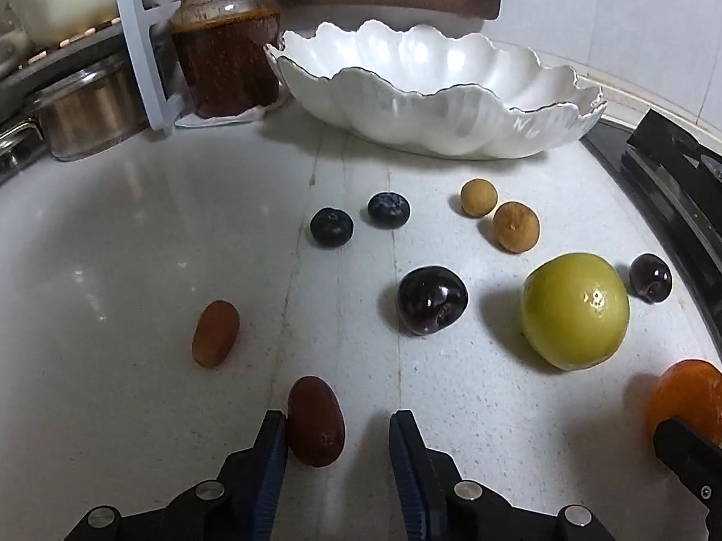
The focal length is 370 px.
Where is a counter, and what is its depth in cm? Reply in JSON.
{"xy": [100, 400], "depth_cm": 13.8}
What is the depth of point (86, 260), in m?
0.193
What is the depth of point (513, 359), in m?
0.144
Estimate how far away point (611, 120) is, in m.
0.344
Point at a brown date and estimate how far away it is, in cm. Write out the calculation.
Position in the image: (317, 421)
Edge pixels: (316, 376), (316, 467)
Size in pixels = 467 - 376 = 91 px
Actual size ~ 3.1 cm
Depth = focal length * actual size / size in pixels = 370 * 3.1 / 91 = 12.6 cm
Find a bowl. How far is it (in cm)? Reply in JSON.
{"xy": [440, 103], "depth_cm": 17.0}
